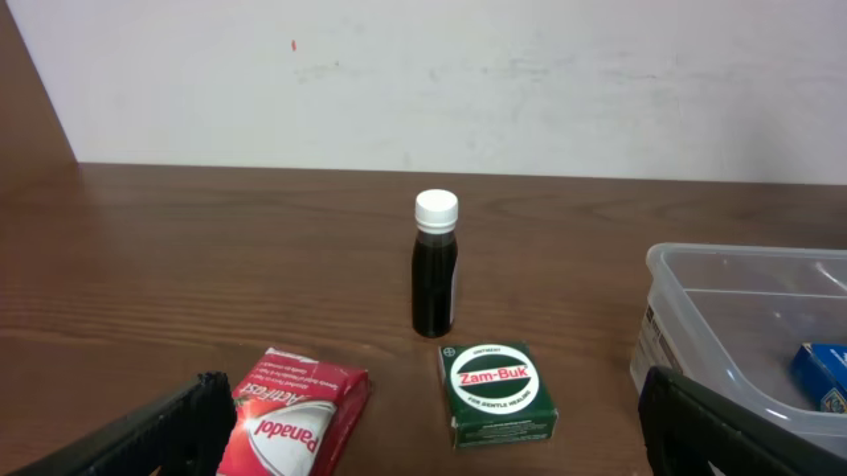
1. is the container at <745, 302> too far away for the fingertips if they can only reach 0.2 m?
Yes
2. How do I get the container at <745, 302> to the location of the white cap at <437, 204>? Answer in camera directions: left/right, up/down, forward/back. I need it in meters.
Left by 0.207 m, up by 0.066 m, forward by 0.005 m
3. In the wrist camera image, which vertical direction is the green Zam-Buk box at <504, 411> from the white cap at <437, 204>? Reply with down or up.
Down
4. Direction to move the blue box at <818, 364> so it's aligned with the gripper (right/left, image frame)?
Left
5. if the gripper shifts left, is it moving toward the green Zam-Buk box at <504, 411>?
No
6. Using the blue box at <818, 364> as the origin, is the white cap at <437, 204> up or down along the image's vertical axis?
Up
